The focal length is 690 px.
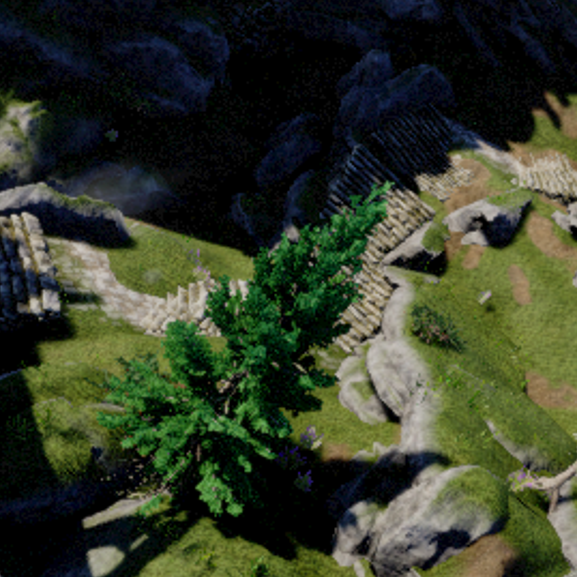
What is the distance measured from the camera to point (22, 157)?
25.6 meters

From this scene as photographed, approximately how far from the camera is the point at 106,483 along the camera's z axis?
15187mm

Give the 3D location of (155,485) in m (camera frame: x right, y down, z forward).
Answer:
(-3.08, 4.69, 15.89)

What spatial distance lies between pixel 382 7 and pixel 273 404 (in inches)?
1003

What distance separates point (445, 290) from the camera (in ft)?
82.1

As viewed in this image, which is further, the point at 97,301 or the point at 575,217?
the point at 575,217

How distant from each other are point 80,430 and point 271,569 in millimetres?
5241

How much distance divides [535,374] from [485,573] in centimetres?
1119

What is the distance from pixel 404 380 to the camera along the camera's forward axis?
59.9 feet

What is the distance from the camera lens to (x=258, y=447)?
13.8 metres

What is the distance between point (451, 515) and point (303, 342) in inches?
188

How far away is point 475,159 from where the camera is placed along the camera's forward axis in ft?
100

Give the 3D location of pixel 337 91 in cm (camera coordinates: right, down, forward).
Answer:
(239, -837, 3278)

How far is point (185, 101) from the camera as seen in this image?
99.9ft

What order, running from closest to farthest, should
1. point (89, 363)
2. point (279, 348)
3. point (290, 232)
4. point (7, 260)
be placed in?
point (279, 348)
point (89, 363)
point (7, 260)
point (290, 232)

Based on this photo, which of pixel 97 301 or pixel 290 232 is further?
pixel 290 232

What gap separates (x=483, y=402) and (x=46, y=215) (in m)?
14.0

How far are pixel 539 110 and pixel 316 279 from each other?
26.3 meters

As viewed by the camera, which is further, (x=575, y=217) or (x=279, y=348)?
(x=575, y=217)

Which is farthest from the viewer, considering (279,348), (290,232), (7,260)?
(290,232)

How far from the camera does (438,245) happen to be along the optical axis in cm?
2609

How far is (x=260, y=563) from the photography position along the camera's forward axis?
1363cm

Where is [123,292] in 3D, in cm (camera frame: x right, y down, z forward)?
(-489, 35, 2181)
